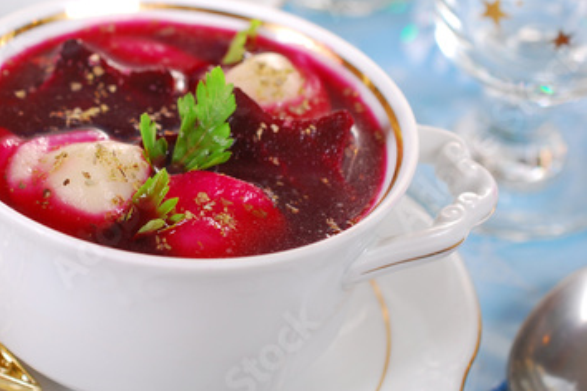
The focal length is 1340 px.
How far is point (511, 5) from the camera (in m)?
0.482
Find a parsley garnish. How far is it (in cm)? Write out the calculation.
Position in the image: (188, 146)
Endpoints: (138, 232), (223, 72)
Size in pixels = sqrt((223 - 138)^2 + (232 - 72)^2) = 181 px
Real size: about 4.8 cm
Distance from the camera = focal length * real size / size in pixels = 1340 * 4.8 / 181 = 35.5 cm
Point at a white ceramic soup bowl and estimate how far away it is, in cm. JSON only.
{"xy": [138, 292], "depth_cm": 31.9}
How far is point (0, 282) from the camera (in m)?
0.346
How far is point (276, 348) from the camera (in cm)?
34.4
